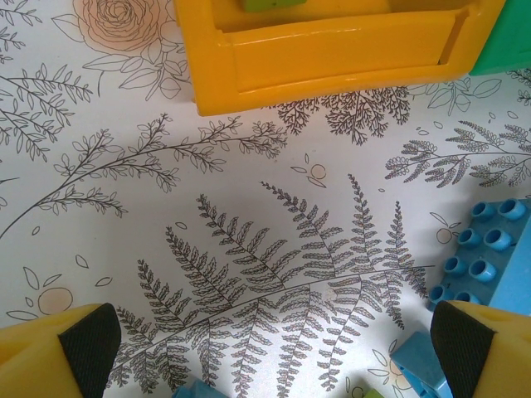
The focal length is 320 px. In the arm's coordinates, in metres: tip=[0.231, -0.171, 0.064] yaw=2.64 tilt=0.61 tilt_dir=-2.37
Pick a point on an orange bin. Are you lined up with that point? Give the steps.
Orange bin: at (318, 47)
Where the gripper would land, going straight down: (250, 291)
Offset right in the picture ≈ 0.019 m
Offset up in the picture ≈ 0.092 m
Picture right, in the arm's axes = (cos(yaw), sin(yaw)) = (cos(2.64), sin(2.64)) = (-0.877, 0.481)
Picture up, in the arm's axes = (-sin(yaw), cos(yaw)) = (-0.481, -0.877)
Move = offset right * picture right + offset up * picture up = 0.019 * (-0.877, 0.481) + 0.092 * (-0.481, -0.877) = (-0.061, -0.072) m
Target = tip + move = (0.231, -0.171) + (-0.061, -0.072) = (0.170, -0.243) m
Length of the move = sqrt((-0.061)^2 + (-0.072)^2) = 0.094 m
Lined up (within 0.02 m)? 0.094 >= 0.02, so no
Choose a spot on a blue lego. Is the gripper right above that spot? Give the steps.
Blue lego: at (416, 358)
Where the gripper would land, going straight down: (250, 291)
Offset right in the picture ≈ 0.071 m
Offset up in the picture ≈ -0.030 m
Picture right, in the arm's axes = (cos(yaw), sin(yaw)) = (cos(2.64), sin(2.64)) = (-0.877, 0.481)
Picture up, in the arm's axes = (-sin(yaw), cos(yaw)) = (-0.481, -0.877)
Move = offset right * picture right + offset up * picture up = 0.071 * (-0.877, 0.481) + (-0.030) * (-0.481, -0.877) = (-0.048, 0.060) m
Target = tip + move = (0.231, -0.171) + (-0.048, 0.060) = (0.183, -0.111) m
Length of the move = sqrt((-0.048)^2 + 0.060^2) = 0.077 m
Lined up (within 0.02 m)? 0.077 >= 0.02, so no
